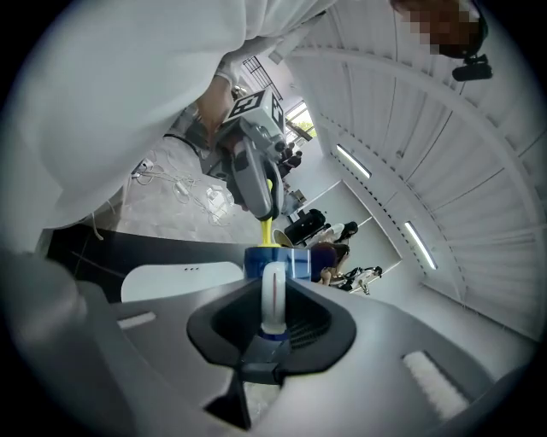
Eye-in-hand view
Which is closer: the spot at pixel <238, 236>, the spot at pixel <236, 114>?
spot at pixel <236, 114>
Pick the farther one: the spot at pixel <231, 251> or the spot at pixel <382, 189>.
spot at pixel <382, 189>
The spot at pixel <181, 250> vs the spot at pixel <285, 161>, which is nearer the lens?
spot at pixel <181, 250>
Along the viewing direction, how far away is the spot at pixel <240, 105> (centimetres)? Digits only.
15.1
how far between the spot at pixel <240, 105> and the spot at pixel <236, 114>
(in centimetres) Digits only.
2.6
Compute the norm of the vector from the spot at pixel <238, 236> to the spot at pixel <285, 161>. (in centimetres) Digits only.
381.9
